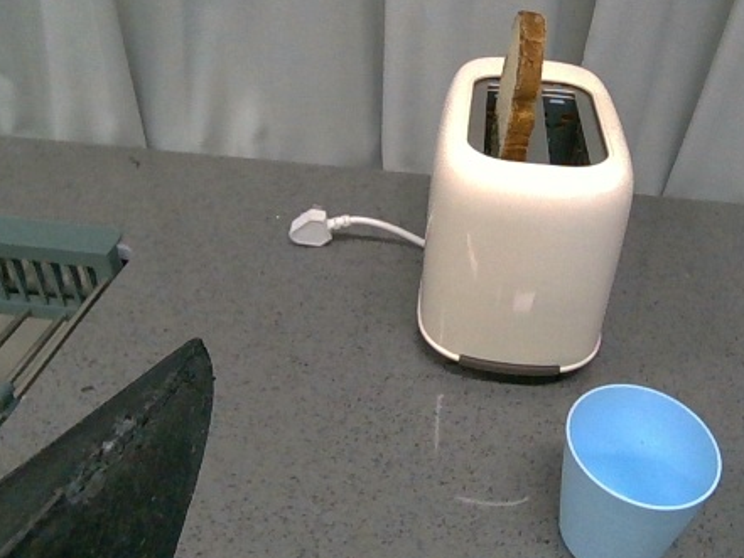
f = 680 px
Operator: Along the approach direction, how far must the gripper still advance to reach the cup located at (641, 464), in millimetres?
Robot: Around 197 millimetres.
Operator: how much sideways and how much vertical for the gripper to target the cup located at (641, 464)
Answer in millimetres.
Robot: 117 millimetres to the right and 238 millimetres down.
